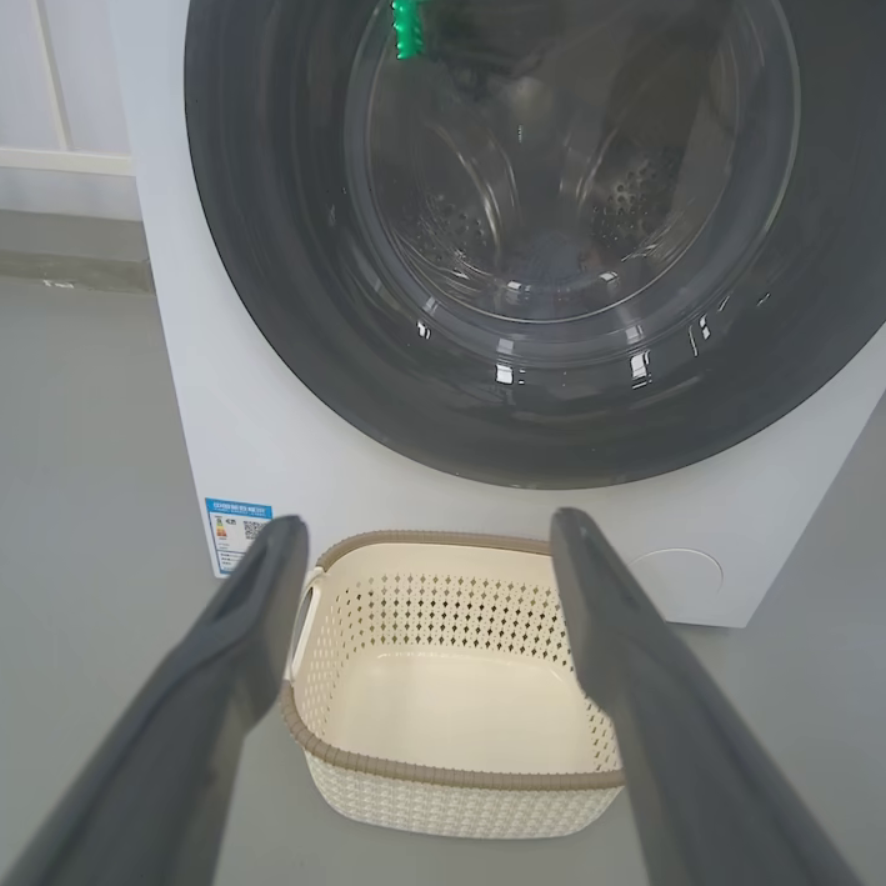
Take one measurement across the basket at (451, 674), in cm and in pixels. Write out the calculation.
Actual size ≈ 23.1 cm
Edge pixels: (451, 534), (451, 835)
Size in pixels = 835 − 534 = 301 px
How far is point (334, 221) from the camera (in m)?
0.423
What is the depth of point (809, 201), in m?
0.379
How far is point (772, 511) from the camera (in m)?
0.543
